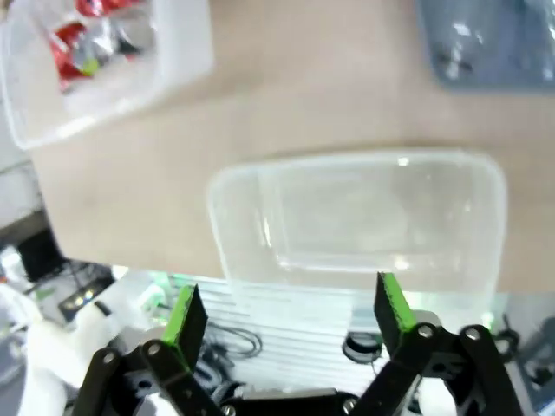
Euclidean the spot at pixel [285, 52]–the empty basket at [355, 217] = 23 cm
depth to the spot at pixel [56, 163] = 63 cm
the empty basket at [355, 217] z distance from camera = 41 cm
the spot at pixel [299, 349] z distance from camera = 75 cm
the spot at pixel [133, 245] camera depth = 61 cm
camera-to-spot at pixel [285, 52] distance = 36 cm
